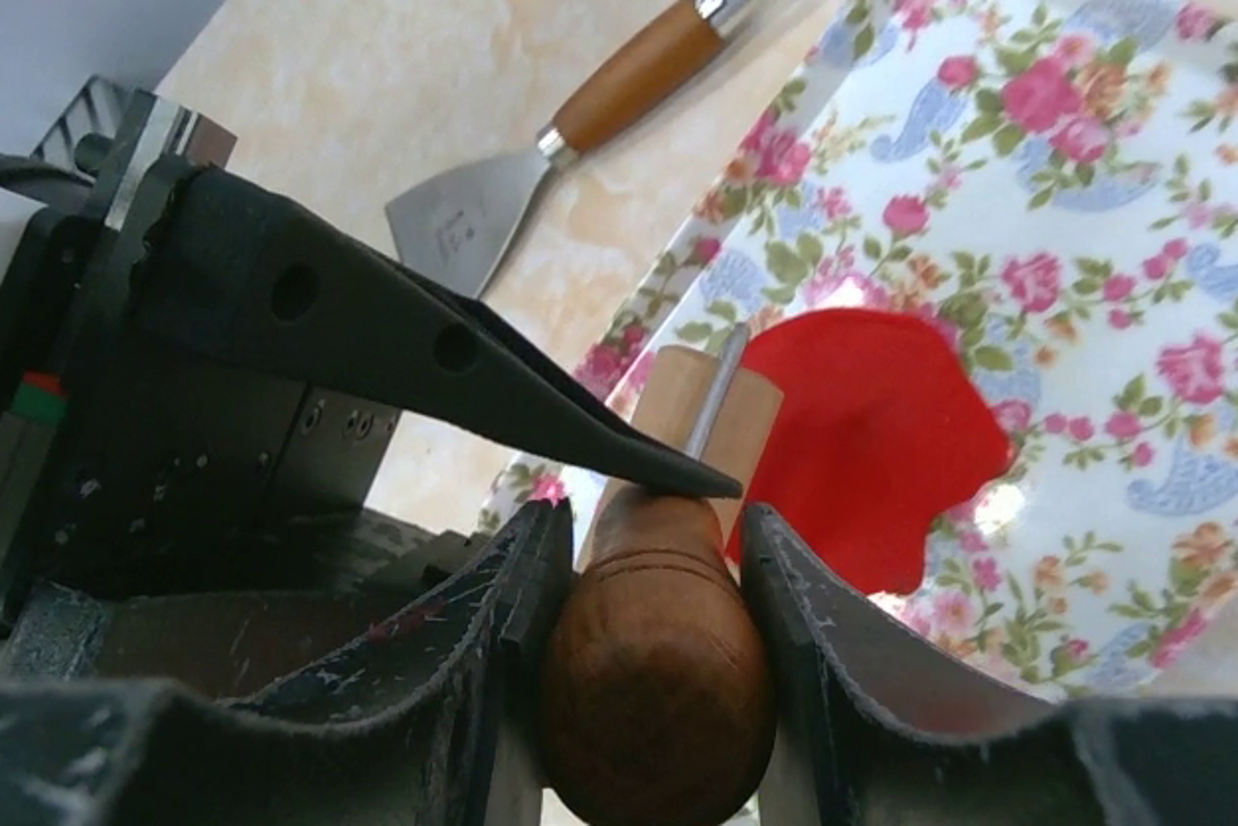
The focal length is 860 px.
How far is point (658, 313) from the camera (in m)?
0.339
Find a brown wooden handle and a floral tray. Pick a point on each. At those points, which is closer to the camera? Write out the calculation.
Brown wooden handle: at (674, 44), depth ≈ 33.4 cm
Floral tray: at (1185, 226), depth ≈ 25.6 cm
Comparison: 25.6 < 33.4
Closer to the camera: floral tray
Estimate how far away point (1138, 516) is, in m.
0.250
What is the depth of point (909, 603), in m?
0.276
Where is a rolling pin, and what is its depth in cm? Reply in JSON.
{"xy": [656, 706], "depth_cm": 9.4}
